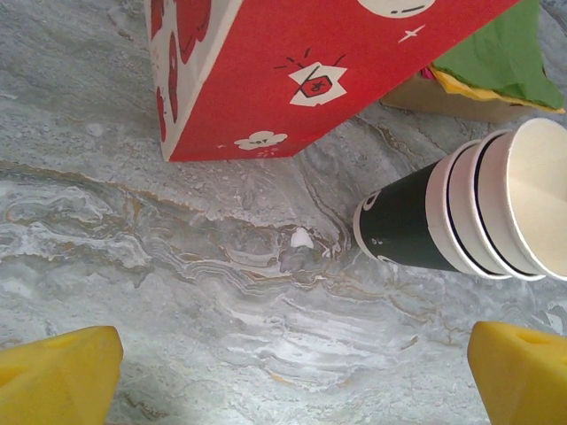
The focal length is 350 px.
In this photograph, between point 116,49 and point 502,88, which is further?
point 502,88

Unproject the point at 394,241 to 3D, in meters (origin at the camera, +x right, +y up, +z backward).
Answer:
(0.079, -0.021, -0.258)

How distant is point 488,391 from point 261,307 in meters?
0.205

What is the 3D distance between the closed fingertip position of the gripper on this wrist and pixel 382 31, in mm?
128

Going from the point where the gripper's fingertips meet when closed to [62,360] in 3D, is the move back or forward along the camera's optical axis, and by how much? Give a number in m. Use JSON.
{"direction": "back", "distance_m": 0.021}

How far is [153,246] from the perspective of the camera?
25.1cm

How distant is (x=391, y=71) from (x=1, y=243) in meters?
0.251

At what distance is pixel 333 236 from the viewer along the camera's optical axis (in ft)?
1.036

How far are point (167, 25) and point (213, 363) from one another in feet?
0.745

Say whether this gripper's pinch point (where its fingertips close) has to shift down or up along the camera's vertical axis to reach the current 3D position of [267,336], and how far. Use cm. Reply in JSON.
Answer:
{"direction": "down", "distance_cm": 6.2}

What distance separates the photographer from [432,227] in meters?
0.218

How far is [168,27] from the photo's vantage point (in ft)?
0.661

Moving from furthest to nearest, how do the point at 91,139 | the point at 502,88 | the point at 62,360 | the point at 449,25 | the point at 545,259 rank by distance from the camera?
1. the point at 502,88
2. the point at 91,139
3. the point at 545,259
4. the point at 449,25
5. the point at 62,360

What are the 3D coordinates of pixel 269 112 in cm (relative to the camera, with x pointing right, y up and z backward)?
(-1.1, 5.9, -20.3)

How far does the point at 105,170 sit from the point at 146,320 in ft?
0.362

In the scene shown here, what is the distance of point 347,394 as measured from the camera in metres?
0.293

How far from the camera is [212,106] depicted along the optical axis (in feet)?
0.605

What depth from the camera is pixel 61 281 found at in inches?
8.79

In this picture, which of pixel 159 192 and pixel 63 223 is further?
pixel 159 192

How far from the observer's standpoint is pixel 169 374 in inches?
9.44

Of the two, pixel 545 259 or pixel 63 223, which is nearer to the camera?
pixel 545 259

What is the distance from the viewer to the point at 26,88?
0.235 m

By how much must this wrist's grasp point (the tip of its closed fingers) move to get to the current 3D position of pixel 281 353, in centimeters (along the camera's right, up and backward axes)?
(-0.7, -7.7, -18.3)

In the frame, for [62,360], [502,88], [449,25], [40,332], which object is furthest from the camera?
[502,88]

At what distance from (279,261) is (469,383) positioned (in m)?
0.244

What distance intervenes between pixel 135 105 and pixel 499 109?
0.381 metres

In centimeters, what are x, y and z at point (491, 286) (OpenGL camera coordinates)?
(23.1, -8.3, -39.2)
